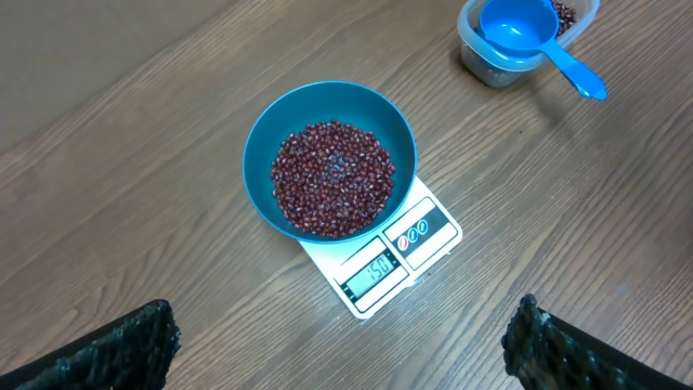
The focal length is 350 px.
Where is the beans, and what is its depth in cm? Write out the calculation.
Pixel: (329, 178)
Edges: (275, 158), (387, 201)
Span in pixels = sqrt((387 - 275)**2 + (201 - 158)**2) = 120 px
Real span ~ 13.2 cm
Distance = focal length * real span / span in pixels = 350 * 13.2 / 120 = 38.5 cm
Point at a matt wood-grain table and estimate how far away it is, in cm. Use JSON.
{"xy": [162, 119], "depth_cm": 48.3}
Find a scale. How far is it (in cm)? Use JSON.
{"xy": [430, 230], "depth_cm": 39.4}
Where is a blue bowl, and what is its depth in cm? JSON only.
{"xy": [258, 152], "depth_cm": 36.2}
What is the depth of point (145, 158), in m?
0.466
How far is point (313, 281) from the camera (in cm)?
40.3
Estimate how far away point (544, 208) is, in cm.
41.1
